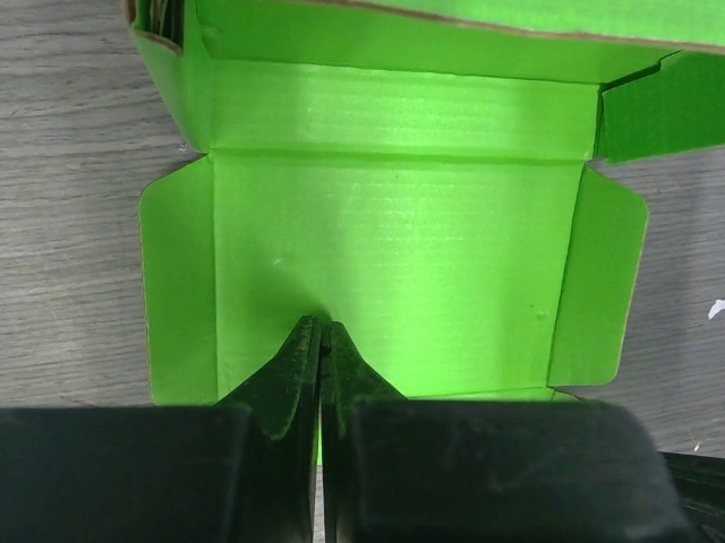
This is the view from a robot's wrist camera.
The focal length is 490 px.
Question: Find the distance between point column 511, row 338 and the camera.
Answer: 16.9 cm

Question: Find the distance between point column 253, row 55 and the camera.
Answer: 12.4 cm

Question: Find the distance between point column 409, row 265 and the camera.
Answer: 15.2 cm

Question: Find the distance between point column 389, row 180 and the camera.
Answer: 14.4 cm

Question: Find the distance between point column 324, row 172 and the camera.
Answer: 13.9 cm

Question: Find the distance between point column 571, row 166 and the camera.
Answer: 15.9 cm

